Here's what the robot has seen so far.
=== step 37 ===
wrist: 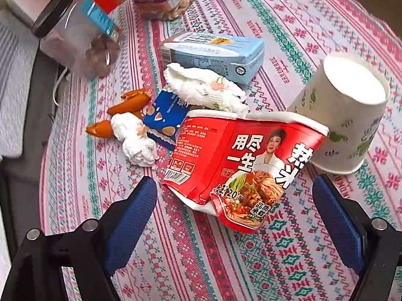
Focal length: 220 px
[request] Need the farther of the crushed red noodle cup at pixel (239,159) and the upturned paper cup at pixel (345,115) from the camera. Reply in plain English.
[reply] It's the crushed red noodle cup.
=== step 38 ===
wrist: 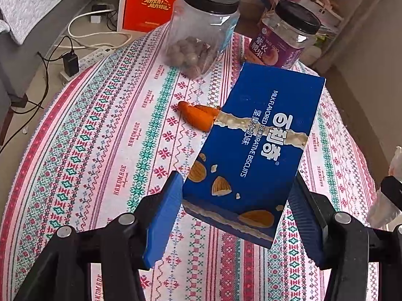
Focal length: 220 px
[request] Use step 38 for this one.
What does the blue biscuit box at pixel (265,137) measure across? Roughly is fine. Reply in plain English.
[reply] Looks like 0.05 m.
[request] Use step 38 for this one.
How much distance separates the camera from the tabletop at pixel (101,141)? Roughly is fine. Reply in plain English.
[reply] That's 0.27 m.
